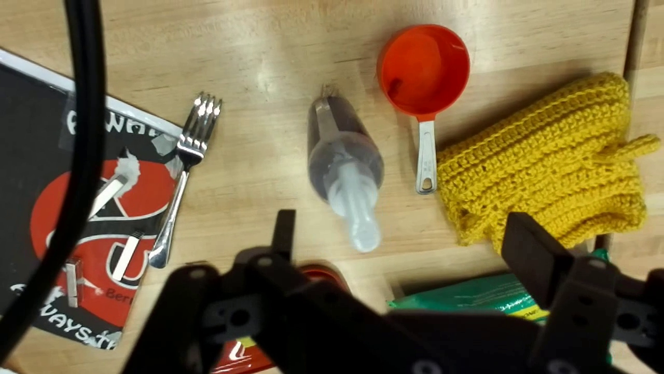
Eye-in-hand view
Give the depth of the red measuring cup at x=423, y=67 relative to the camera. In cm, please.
Approximately 34.1 cm.
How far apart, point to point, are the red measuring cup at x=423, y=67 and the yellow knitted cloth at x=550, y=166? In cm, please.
Approximately 14.2 cm.
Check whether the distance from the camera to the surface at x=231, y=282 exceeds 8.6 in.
No.
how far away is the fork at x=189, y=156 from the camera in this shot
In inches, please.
Approximately 14.4 in.
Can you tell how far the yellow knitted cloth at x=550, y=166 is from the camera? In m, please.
Approximately 0.336 m.
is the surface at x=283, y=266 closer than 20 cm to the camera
Yes.
